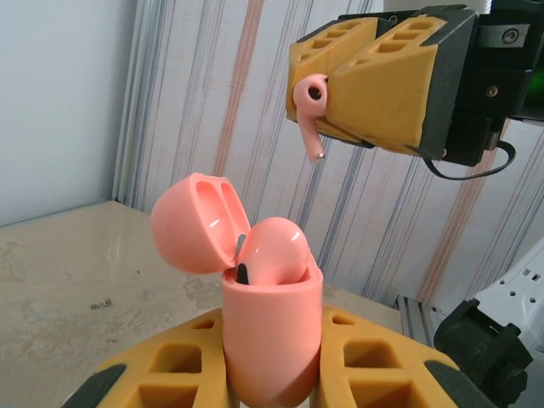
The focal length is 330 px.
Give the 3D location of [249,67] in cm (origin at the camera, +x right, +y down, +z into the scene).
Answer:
(-4.2, -29.6, 73.0)

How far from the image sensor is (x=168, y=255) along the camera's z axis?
0.067 m

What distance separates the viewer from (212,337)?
7.1cm

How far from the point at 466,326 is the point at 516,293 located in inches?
2.56

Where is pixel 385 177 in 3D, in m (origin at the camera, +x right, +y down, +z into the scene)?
(0.243, -0.051, 0.688)

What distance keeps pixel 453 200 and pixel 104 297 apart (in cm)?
64.8

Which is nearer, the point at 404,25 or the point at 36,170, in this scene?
the point at 404,25

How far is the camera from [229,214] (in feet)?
0.271

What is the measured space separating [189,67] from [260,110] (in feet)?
0.661

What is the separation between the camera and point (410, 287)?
0.712m

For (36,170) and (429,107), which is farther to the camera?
(36,170)

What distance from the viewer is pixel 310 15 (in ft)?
2.214

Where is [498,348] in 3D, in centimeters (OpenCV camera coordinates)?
(24.2, 15.4, 34.5)

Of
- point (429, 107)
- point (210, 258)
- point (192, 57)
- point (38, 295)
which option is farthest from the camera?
point (192, 57)

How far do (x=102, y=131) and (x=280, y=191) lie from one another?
0.480 meters

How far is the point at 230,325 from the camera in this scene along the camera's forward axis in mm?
64

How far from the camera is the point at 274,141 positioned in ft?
2.439

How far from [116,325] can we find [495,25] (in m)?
0.480

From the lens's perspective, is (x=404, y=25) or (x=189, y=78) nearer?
(x=404, y=25)

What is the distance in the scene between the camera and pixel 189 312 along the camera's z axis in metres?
0.493

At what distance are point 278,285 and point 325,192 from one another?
2.221ft

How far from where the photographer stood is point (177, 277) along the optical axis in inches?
22.50

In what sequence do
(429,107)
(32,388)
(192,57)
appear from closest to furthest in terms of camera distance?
1. (429,107)
2. (32,388)
3. (192,57)
